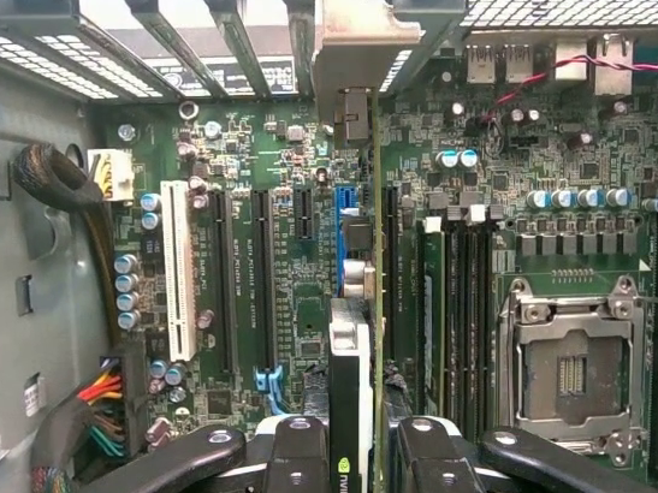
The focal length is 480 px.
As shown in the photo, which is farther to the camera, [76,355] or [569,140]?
[569,140]

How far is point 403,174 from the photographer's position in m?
0.23

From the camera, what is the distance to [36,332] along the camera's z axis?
18.3 cm

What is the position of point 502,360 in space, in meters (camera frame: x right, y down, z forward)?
(0.089, 0.058, 0.242)

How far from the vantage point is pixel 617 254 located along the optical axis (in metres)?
0.24

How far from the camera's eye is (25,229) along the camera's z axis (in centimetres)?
17.8

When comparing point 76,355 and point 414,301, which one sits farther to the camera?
point 414,301

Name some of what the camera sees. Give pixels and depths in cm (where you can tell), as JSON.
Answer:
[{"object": "gpu", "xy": [354, 345]}, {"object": "motherboard", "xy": [271, 285], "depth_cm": 23.3}, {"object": "pale metal bracket", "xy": [360, 22], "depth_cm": 11.4}]

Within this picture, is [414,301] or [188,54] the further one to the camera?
[414,301]

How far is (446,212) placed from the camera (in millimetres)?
221

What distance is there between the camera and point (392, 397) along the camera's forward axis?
0.453ft

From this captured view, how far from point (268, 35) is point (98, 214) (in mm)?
118

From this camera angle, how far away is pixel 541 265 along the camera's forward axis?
9.46 inches

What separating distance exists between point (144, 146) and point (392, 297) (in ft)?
0.47

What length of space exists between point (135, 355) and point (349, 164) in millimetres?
138

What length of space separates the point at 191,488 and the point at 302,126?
0.577ft

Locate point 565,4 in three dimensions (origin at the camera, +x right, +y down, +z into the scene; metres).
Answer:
(0.086, -0.088, 0.170)

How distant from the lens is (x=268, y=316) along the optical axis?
0.23m
